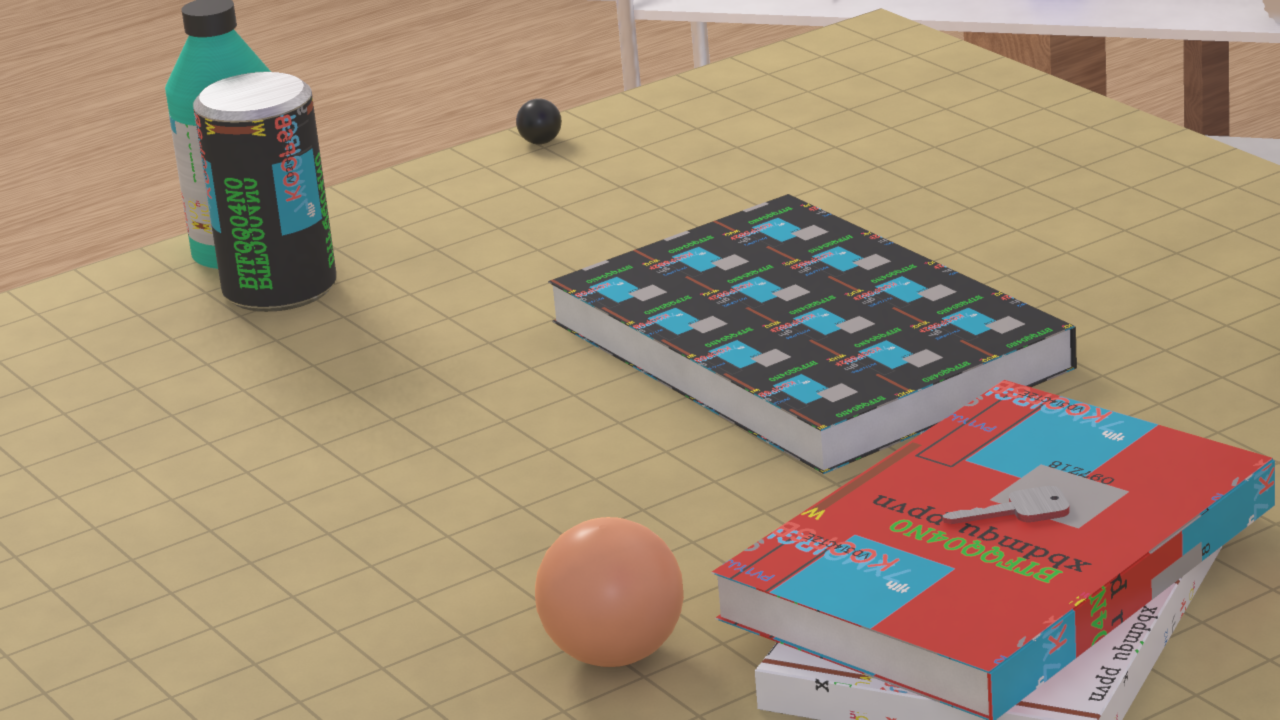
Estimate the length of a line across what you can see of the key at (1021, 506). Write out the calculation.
True size ≈ 5.7 cm
Edge pixels: (943, 519), (1066, 499)
Size in pixels = √((1066 − 943)² + (519 − 499)²) = 125 px
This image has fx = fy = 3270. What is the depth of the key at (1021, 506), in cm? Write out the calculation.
Distance = focal length × true size ÷ size in pixels = 3270 × 5.7 ÷ 125 = 149.1 cm
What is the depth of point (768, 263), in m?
1.788
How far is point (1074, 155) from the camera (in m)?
1.951
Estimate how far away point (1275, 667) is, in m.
1.425
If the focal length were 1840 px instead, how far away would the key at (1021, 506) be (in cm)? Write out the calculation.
Distance = focal length × true size ÷ size in pixels = 1840 × 5.7 ÷ 125 = 83.9 cm
